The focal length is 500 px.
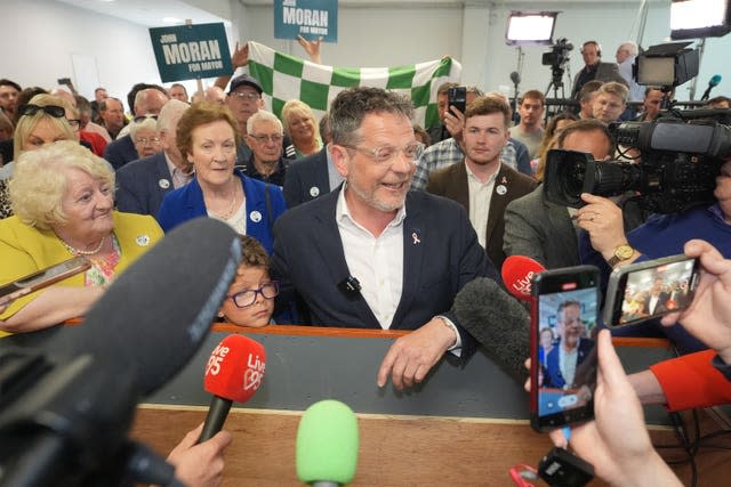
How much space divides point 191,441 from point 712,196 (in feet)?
4.53

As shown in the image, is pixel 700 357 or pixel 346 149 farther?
pixel 346 149

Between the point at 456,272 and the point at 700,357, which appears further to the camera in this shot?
the point at 456,272

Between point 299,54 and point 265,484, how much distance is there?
1115 cm

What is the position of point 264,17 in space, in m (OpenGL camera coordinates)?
(-2.16, 4.84, -10.67)

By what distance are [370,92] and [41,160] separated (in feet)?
3.26

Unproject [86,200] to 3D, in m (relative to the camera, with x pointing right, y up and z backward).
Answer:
(-0.83, 0.13, -1.48)

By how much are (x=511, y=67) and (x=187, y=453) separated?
11.1 meters

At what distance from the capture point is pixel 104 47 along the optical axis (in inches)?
353

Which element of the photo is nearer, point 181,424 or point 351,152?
point 181,424

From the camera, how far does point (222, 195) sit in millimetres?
2178

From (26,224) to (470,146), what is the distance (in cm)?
183

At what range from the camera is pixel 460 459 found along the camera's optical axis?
1.15 metres

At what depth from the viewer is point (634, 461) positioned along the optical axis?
68cm

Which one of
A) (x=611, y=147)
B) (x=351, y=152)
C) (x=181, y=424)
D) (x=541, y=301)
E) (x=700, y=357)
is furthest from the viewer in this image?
(x=611, y=147)

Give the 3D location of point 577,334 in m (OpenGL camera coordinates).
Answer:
(0.32, -0.14, -0.75)

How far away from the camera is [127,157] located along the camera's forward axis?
3.24 meters

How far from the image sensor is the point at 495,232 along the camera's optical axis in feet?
7.80

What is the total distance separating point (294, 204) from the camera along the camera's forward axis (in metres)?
2.59

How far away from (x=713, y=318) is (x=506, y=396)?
51 cm

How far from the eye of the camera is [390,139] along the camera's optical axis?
57.4 inches

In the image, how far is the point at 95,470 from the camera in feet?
1.07

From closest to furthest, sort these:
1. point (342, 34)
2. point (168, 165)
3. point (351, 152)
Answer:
point (351, 152) → point (168, 165) → point (342, 34)
